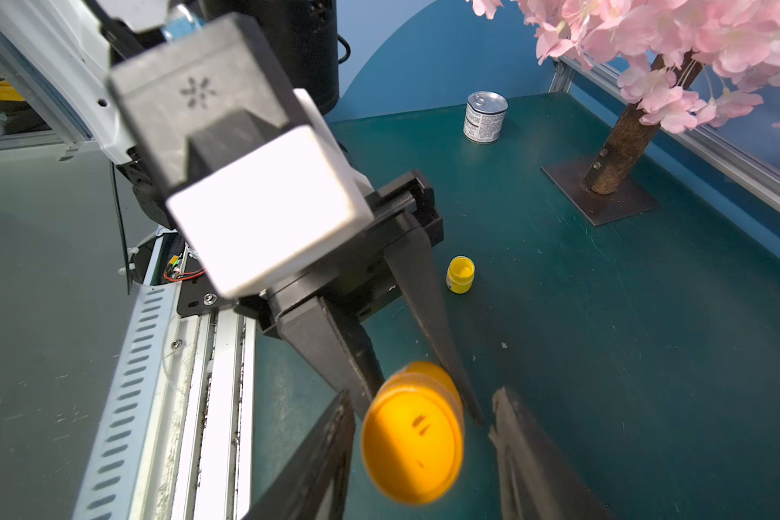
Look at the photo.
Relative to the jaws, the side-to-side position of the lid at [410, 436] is 0.3cm to the left.
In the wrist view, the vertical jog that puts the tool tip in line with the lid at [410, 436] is 0.1cm down.
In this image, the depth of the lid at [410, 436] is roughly 8.9cm.
